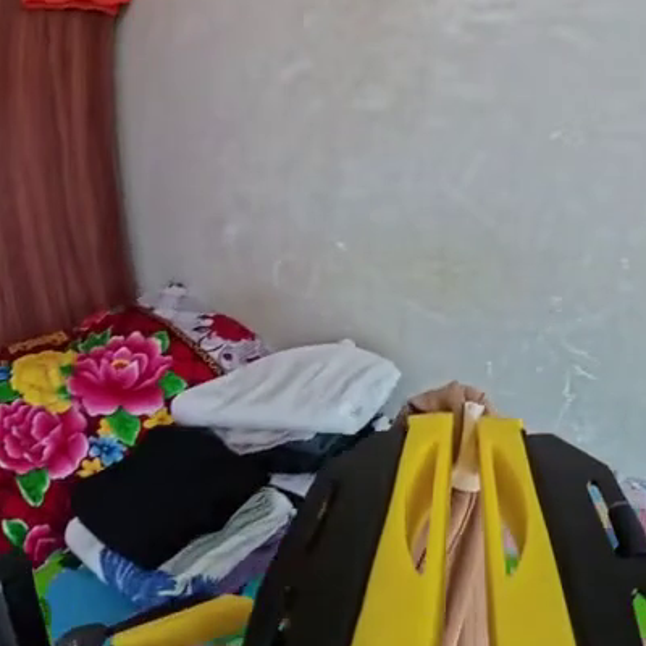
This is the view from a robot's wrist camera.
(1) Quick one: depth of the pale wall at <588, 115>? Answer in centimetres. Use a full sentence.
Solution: The estimated depth of the pale wall at <588, 115> from the camera is 70.7 cm.
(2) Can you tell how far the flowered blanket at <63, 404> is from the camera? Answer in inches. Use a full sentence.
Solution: The camera sees the flowered blanket at <63, 404> at a depth of 43.6 in.
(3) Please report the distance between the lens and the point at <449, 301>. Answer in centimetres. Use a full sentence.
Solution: In camera coordinates, the point at <449, 301> has a depth of 99.9 cm.
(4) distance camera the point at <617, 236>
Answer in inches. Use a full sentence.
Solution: The camera sees the point at <617, 236> at a depth of 28.2 in.
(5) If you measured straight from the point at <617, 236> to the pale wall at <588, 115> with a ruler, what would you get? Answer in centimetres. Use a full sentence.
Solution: The segment joining the point at <617, 236> and the pale wall at <588, 115> has a length of 23.6 cm.
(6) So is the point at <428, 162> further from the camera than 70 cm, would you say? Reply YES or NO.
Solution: YES
